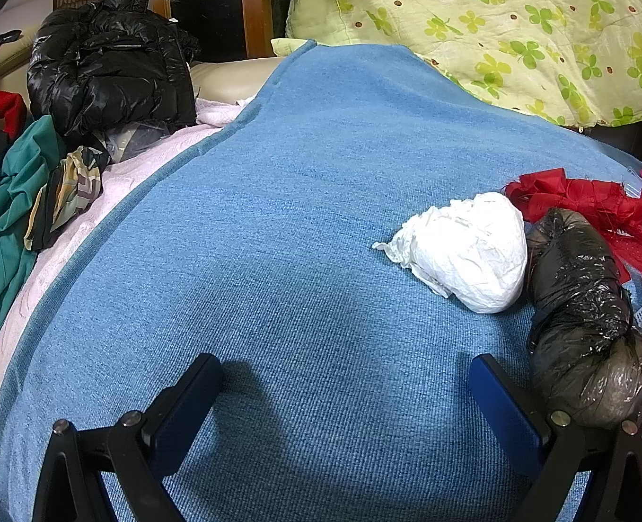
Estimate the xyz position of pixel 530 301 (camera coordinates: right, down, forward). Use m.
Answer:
(0.101, 0.019, 0.113)

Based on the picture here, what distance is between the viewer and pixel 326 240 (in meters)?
0.160

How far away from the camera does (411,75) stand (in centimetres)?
38.3

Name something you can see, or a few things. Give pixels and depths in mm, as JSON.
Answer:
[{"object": "black bag", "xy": [581, 318], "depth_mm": 72}]

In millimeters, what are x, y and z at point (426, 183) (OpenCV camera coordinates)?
(77, -58, 198)

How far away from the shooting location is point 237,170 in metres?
0.236

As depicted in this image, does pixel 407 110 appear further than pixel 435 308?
Yes

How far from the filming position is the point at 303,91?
38.6cm

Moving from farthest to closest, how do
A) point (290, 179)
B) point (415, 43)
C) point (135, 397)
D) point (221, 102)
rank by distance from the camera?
point (415, 43), point (221, 102), point (290, 179), point (135, 397)

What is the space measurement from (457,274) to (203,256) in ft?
0.443

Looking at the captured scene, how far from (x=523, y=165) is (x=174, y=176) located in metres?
0.339

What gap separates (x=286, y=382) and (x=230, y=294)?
5.5 centimetres

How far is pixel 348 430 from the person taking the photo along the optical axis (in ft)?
0.292

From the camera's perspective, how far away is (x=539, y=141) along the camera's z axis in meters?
0.277

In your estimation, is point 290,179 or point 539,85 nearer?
point 290,179

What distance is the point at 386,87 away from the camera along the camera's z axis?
0.366 metres

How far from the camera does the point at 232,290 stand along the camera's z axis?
14.0cm

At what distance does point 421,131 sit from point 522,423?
0.292 m
